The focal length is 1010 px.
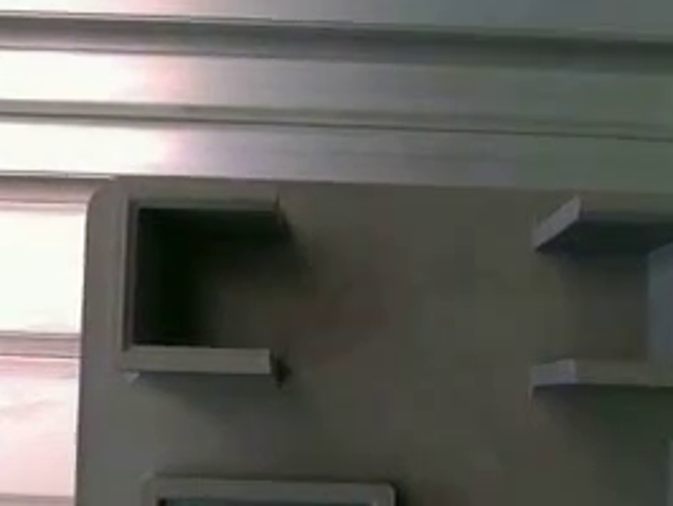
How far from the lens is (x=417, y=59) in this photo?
0.257 metres

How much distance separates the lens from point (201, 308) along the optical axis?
0.239 metres

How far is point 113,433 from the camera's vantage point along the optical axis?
0.234 metres

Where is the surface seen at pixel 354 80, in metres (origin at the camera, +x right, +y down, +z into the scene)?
(0.004, -0.042, 0.256)

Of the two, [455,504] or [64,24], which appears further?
[64,24]

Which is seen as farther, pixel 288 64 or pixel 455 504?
pixel 288 64

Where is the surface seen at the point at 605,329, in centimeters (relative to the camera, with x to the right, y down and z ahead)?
(6.4, 1.8, 24.2)

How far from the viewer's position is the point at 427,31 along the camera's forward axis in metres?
0.258

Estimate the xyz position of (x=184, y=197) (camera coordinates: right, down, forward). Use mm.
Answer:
(-31, -11, 208)

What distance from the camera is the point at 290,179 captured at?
0.252 meters

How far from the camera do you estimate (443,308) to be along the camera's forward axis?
0.791ft

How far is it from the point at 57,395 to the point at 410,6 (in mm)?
130

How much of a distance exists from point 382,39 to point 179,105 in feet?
0.174

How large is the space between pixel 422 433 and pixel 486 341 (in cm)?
2.6

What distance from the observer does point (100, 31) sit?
25.7 cm

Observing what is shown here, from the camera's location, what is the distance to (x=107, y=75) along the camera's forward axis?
255 millimetres

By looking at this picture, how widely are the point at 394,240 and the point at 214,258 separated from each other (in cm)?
4.3

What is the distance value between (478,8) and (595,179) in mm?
51

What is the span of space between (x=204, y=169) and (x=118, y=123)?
0.024 metres

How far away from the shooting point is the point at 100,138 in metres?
0.253
